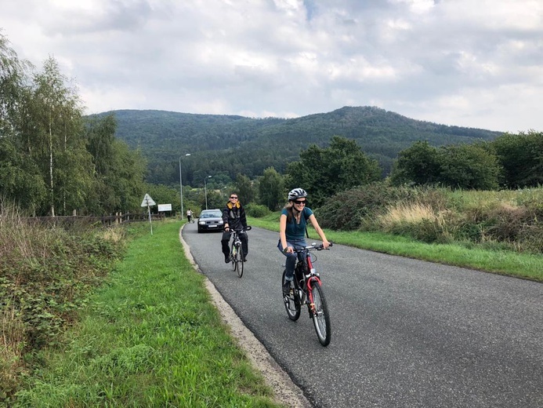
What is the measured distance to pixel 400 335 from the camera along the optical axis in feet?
14.4

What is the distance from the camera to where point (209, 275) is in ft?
29.1

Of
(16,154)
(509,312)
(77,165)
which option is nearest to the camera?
(509,312)

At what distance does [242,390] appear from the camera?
3119 mm

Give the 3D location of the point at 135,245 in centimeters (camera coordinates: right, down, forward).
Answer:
(-574, 177, 1539)

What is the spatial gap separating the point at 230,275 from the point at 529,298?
5.89 metres

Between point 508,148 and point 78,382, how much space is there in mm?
60411

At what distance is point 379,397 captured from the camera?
3.05 meters

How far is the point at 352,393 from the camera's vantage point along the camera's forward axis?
123 inches

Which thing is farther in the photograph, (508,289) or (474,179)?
(474,179)

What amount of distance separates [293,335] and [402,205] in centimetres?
1367

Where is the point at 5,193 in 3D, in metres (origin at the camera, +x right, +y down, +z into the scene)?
(-11.45, -0.45, 15.63)

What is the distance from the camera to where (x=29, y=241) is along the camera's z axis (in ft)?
25.2

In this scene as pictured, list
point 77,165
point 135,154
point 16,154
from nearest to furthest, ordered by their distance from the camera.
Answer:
point 16,154, point 77,165, point 135,154

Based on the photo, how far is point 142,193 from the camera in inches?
1533

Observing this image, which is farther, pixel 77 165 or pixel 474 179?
pixel 474 179

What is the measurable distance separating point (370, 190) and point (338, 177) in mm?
30020

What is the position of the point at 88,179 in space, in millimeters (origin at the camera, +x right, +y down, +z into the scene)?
(-10696, -1440, 21219)

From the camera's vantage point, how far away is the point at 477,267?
318 inches

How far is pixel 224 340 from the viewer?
4.17 m

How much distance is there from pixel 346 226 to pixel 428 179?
32.3m

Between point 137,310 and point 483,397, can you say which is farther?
point 137,310

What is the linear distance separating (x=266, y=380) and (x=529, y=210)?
35.6 ft
